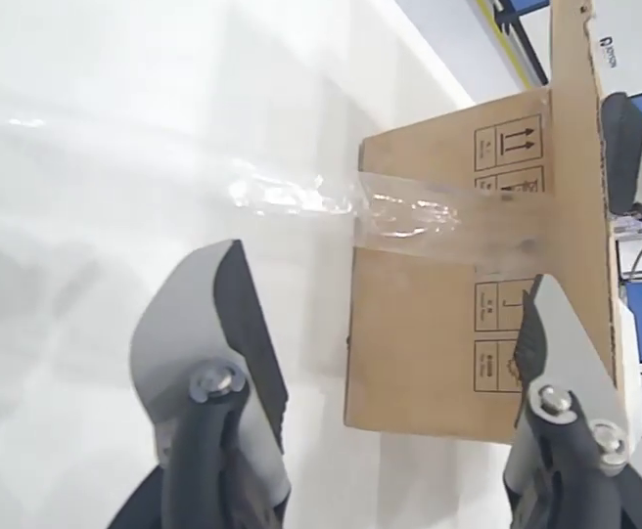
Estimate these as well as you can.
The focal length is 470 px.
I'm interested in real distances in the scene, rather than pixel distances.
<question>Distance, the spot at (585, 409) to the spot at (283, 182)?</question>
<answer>About 27.1 centimetres.</answer>
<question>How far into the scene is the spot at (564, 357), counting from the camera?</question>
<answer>About 9.3 centimetres.</answer>
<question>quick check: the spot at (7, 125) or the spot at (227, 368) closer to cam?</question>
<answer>The spot at (227, 368).</answer>
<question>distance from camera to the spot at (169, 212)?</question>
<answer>About 26.1 centimetres.</answer>
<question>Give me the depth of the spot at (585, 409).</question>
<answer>About 8.2 centimetres.</answer>
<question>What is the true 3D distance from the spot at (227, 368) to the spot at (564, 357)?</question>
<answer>About 6.9 centimetres.</answer>
